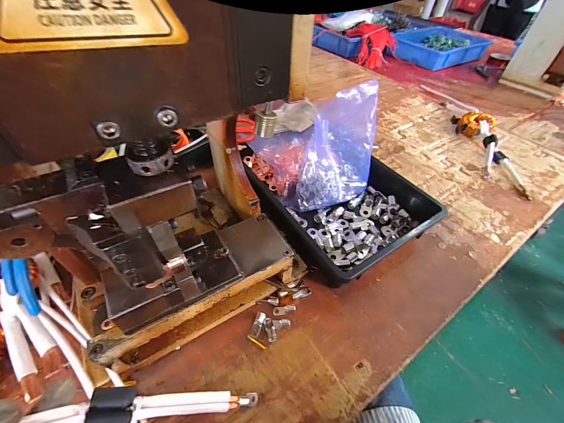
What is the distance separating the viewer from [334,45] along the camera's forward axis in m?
1.133

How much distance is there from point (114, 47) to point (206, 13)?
0.049 meters

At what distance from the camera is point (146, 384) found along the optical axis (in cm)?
31.4

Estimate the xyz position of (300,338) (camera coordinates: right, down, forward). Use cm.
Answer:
(2.5, 17.3, 35.5)

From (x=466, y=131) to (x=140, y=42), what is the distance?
2.695 ft

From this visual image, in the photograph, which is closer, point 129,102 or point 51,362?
point 129,102

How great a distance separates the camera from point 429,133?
72.0 centimetres

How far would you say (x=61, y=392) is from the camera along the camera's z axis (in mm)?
193

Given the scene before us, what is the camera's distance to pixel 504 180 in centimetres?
59.2

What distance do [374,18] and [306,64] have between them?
1.366m

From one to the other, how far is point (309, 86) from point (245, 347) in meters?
0.867

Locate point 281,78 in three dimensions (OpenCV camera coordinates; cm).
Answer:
(0.0, -9.4, 18.5)

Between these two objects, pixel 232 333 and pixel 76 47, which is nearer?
pixel 76 47

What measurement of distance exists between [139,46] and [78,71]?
31 millimetres

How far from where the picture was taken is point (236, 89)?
0.169 m

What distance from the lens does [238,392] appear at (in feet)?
1.029

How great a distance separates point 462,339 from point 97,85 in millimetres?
1380

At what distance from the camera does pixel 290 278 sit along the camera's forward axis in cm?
38.5

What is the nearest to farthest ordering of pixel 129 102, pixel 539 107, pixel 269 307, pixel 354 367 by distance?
pixel 129 102
pixel 354 367
pixel 269 307
pixel 539 107

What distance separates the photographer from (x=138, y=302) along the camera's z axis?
25.9cm

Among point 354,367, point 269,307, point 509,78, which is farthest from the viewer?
point 509,78

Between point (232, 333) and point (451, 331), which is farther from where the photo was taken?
point (451, 331)

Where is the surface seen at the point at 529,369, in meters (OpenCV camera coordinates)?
(0.912, 0.581, 0.961)
